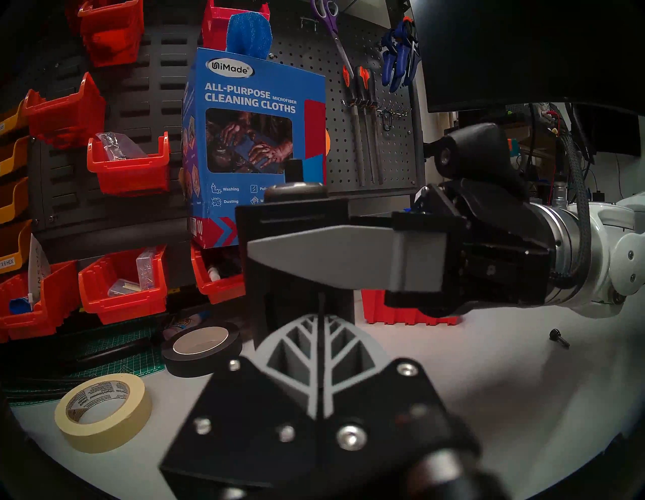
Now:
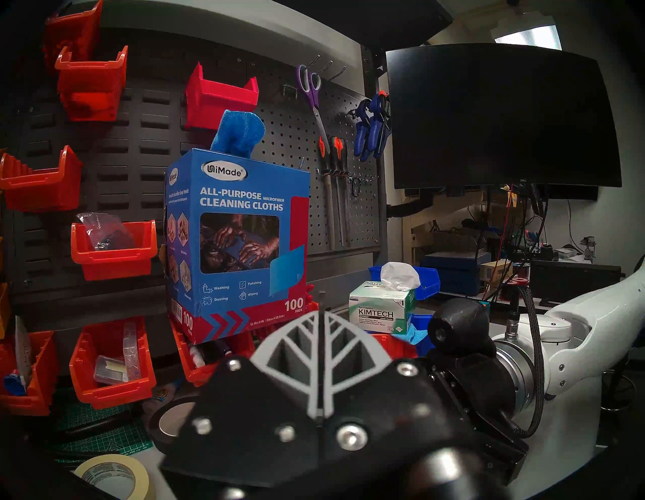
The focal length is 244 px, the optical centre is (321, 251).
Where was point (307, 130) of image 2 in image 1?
[329, 61]
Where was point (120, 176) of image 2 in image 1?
[142, 111]
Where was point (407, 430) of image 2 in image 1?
on the gripper
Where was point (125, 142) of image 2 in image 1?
[146, 80]
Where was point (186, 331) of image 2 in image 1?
[199, 240]
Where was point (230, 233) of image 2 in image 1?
[238, 131]
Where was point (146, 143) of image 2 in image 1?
[166, 79]
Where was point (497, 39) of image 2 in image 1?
out of view
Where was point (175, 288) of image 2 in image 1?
[191, 204]
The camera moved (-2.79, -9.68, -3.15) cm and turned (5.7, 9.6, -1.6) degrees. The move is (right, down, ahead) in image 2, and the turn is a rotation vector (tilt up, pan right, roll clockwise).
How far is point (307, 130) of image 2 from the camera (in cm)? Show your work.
Same point in image 1: (329, 61)
Lens distortion: too large to triangulate
Depth ≈ 63.1 cm
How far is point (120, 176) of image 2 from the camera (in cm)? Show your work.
Same point in image 1: (142, 111)
Lens distortion: too large to triangulate
Depth ≈ 38.1 cm
